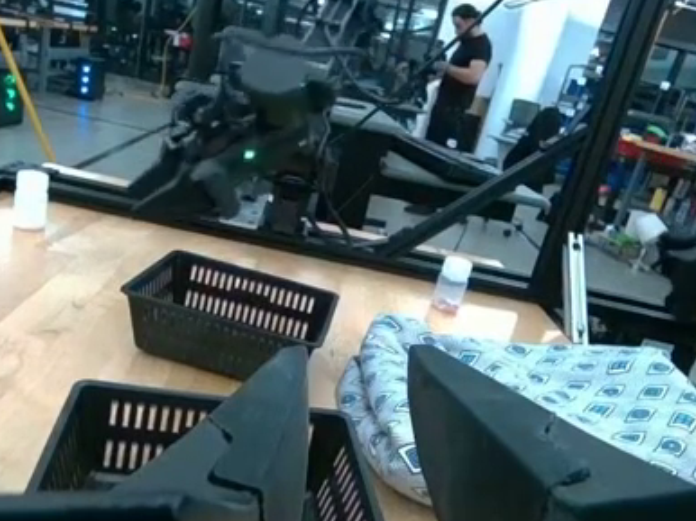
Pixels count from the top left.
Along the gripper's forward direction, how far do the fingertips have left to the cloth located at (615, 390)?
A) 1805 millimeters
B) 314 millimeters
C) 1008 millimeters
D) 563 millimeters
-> B
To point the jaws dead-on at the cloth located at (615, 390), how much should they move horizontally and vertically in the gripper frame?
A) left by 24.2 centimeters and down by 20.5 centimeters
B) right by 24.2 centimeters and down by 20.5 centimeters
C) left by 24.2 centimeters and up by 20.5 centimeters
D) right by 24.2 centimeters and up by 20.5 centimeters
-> B
